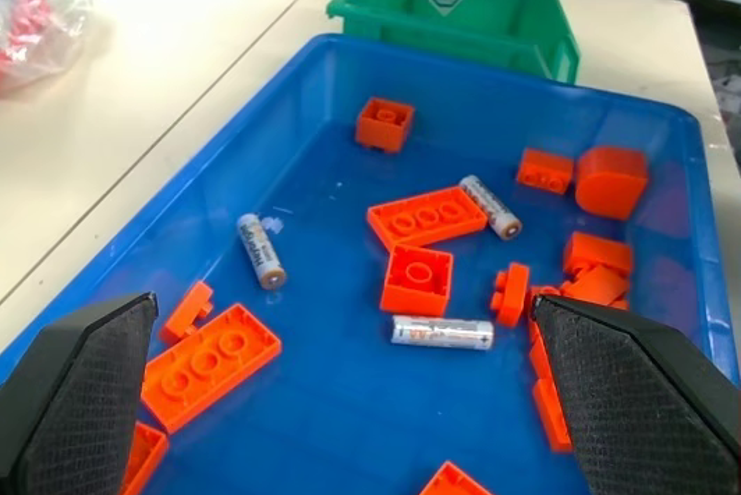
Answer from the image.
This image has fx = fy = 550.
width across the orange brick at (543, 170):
31 millimeters
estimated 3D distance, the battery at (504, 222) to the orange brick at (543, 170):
61 millimeters
